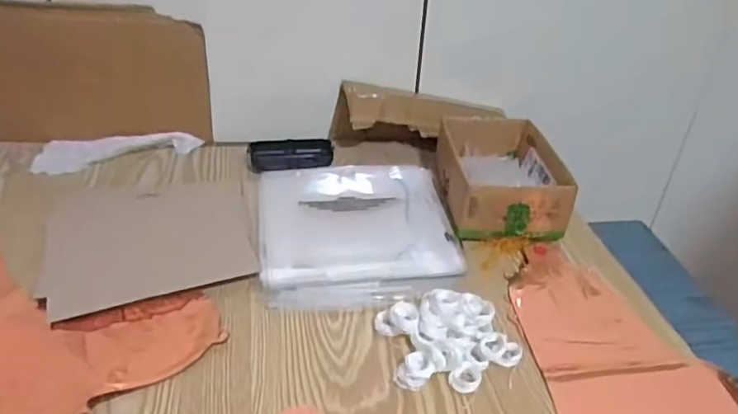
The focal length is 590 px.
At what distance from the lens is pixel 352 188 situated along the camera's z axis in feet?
2.387

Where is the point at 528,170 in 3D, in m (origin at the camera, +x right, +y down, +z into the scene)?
(0.209, -0.048, 0.771)

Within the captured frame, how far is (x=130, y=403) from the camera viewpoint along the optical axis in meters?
0.467

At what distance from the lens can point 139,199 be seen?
2.306 feet

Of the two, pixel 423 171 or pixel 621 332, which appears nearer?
pixel 621 332

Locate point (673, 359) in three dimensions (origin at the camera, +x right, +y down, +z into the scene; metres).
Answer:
(0.266, 0.133, 0.514)

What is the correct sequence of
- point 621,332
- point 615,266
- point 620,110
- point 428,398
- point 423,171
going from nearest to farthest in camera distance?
point 428,398 → point 621,332 → point 615,266 → point 423,171 → point 620,110

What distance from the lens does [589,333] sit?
0.547 m

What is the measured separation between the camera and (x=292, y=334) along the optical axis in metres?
0.540

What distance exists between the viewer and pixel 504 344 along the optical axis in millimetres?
522

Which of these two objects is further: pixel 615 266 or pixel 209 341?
pixel 615 266

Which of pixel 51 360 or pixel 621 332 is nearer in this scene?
pixel 51 360

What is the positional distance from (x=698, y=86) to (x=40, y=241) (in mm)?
968

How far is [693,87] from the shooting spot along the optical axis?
37.63 inches

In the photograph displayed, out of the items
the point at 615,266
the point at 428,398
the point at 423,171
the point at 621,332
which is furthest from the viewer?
the point at 423,171

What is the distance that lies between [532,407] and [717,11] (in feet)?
2.401

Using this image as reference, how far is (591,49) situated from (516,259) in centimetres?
56.1

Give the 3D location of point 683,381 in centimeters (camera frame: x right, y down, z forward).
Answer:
(26.4, 14.6, 49.3)

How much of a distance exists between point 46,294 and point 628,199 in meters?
0.935

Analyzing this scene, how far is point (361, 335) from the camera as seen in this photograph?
0.543 m

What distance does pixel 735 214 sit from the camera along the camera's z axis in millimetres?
1312

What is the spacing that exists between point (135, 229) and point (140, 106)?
0.198 metres

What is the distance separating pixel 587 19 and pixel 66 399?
3.133 feet
